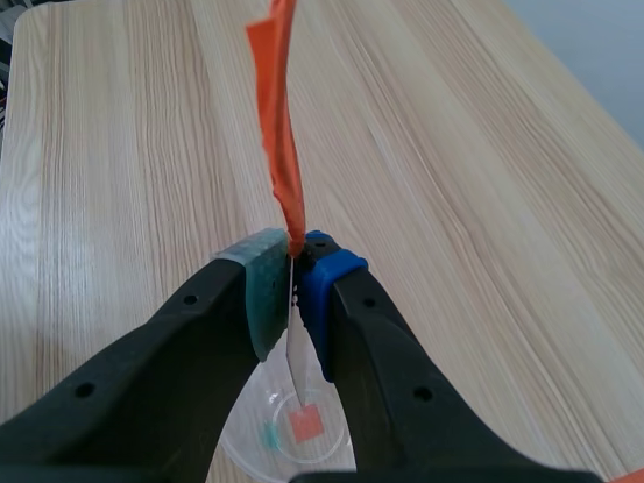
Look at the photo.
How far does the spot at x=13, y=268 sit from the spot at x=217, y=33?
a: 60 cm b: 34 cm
b

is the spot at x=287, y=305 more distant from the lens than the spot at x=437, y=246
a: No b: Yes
a

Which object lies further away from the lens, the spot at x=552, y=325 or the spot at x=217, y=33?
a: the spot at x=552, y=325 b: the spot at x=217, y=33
b

